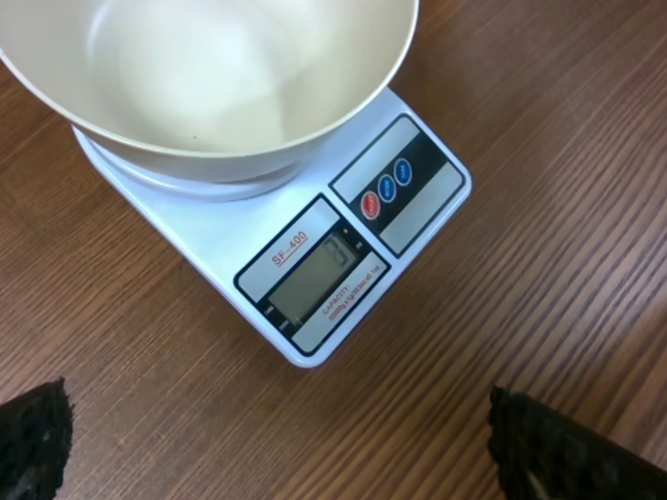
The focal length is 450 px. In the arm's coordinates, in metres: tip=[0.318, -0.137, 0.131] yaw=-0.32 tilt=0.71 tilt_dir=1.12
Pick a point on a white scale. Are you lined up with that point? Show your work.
White scale: at (303, 250)
Where the gripper would land if lowered straight down: (256, 384)
Gap right in the picture ≈ 0.021 m
Gap up in the picture ≈ 0.068 m
Picture right, in the arm's axes = (cos(yaw), sin(yaw)) = (cos(-0.32), sin(-0.32)) = (0.949, -0.315)
Picture up, in the arm's axes = (-sin(yaw), cos(yaw)) = (0.315, 0.949)
Move = gap right × picture right + gap up × picture up = 0.021 × (0.949, -0.315) + 0.068 × (0.315, 0.949) = (0.041, 0.058) m
Target = tip + move = (0.318, -0.137) + (0.041, 0.058) = (0.359, -0.079) m
Length of the move = √(0.041² + 0.058²) = 0.071 m
Lined up (within 0.02 m)? 0.071 ≥ 0.02, so no
